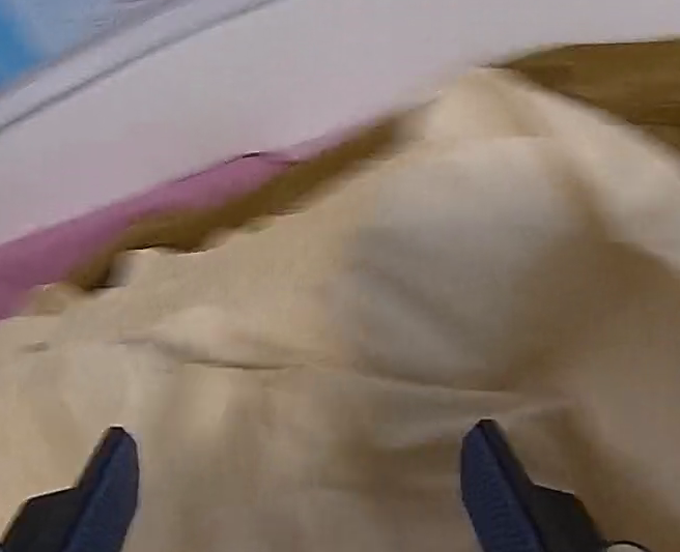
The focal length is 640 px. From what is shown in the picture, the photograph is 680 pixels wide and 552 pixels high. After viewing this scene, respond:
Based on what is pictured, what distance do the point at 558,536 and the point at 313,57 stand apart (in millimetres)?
229

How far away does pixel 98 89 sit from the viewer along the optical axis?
287 mm

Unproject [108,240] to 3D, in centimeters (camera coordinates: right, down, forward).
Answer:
(-12.3, -1.9, 32.8)

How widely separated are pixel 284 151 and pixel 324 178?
0.140ft

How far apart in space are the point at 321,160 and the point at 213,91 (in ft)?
0.203

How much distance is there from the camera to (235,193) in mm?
294

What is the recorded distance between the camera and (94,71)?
0.919 feet

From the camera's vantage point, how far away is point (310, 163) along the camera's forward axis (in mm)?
273

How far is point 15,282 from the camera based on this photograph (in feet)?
1.205

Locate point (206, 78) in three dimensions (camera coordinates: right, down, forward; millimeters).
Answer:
(-59, -89, 278)

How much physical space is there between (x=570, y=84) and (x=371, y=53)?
0.090 metres

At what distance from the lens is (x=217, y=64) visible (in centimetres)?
27.3

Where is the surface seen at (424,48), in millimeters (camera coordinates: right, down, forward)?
(36, -94, 255)

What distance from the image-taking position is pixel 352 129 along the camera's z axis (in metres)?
0.284

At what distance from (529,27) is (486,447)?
0.647 feet

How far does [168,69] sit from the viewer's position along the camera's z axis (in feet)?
0.907

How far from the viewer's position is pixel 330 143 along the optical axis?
0.941 ft

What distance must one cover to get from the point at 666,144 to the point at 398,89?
0.136 metres
